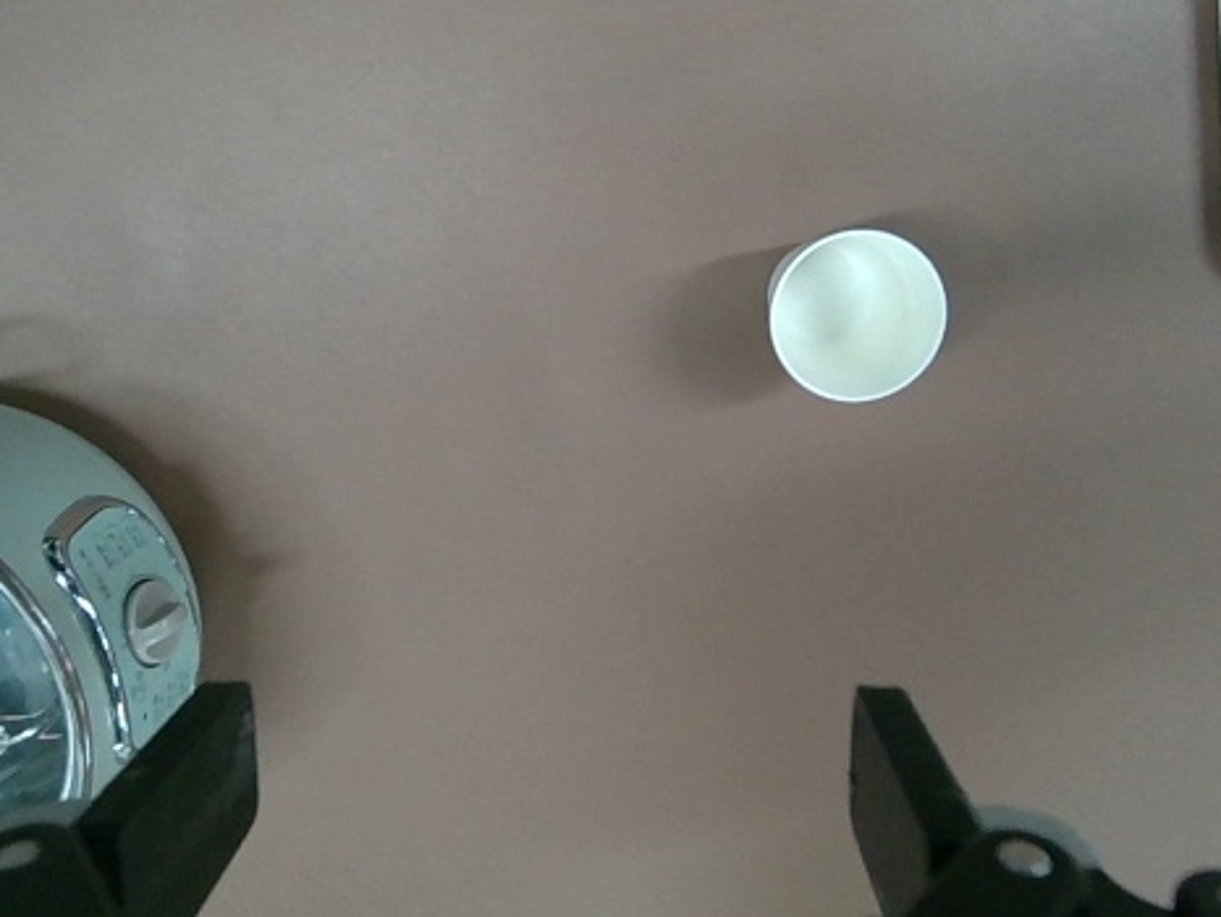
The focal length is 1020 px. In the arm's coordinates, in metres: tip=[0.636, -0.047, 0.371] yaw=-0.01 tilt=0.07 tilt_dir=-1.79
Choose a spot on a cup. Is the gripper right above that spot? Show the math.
Cup: at (855, 294)
Where the gripper would land: (606, 366)
Offset right in the picture: about 0.129 m
Offset up in the picture: about 0.035 m
Picture right, in the arm's axes = (cos(yaw), sin(yaw)) = (cos(-0.01), sin(-0.01)) = (1.000, -0.010)
Picture up, in the arm's axes = (-sin(yaw), cos(yaw)) = (0.010, 1.000)
Move = offset right * picture right + offset up * picture up = 0.129 * (1.000, -0.010) + 0.035 * (0.010, 1.000) = (0.129, 0.034) m
Target = tip + move = (0.636, -0.047) + (0.129, 0.034) = (0.765, -0.013) m
Distance to move = sqrt(0.129^2 + 0.034^2) = 0.133 m
Lined up (within 0.02 m)? 0.133 >= 0.02, so no
